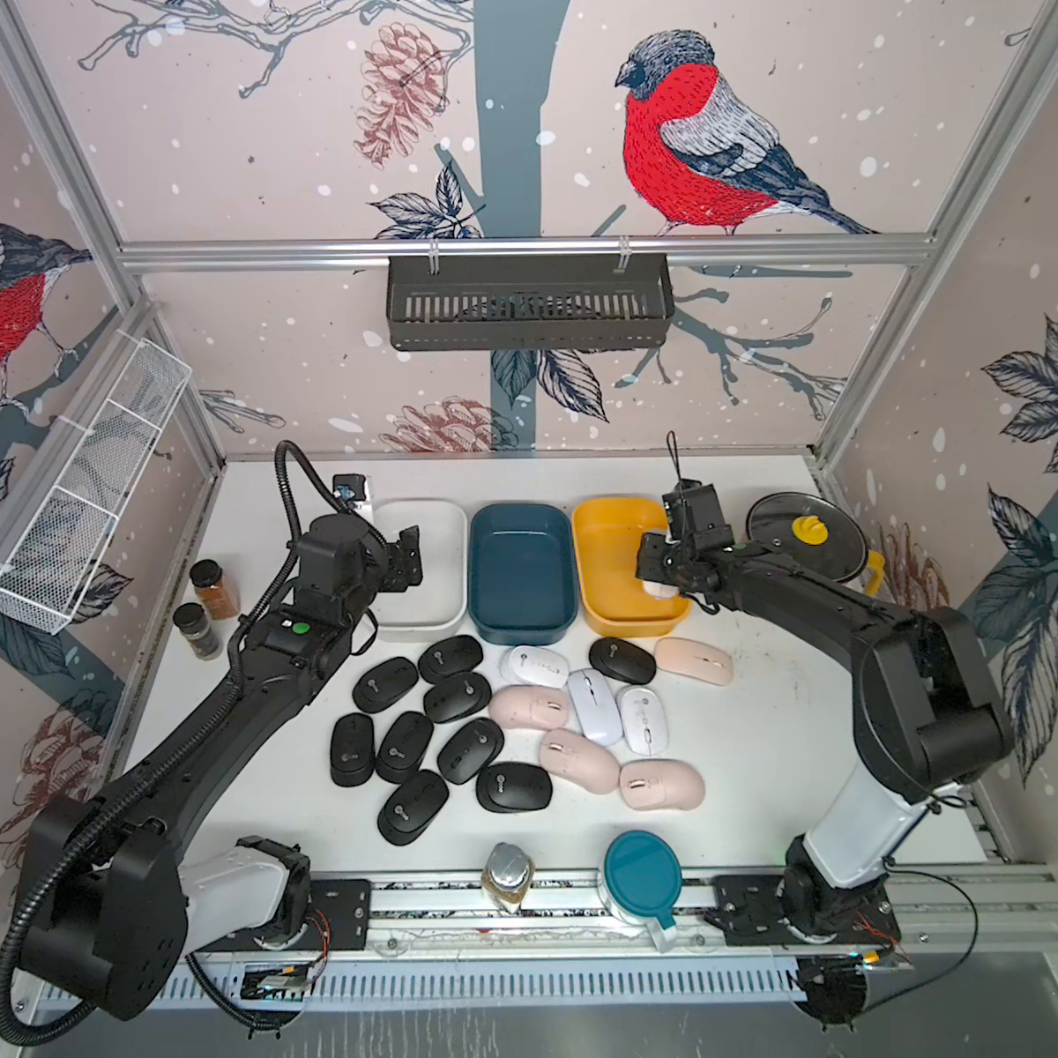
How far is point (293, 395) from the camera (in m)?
1.19
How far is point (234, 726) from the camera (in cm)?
49.8
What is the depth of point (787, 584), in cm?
62.5
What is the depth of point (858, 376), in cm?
112.6
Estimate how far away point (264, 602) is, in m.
0.63
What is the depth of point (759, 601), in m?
0.65
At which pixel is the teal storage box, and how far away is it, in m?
(522, 559), 1.076 m
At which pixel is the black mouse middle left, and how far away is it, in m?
(406, 735), 0.870 m
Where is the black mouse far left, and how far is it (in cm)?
(353, 736), 86.4 cm
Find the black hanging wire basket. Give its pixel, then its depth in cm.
(501, 302), 106.5 cm
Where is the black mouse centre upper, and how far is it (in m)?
(459, 696), 0.896 m
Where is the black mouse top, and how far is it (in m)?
(450, 657), 0.940 m
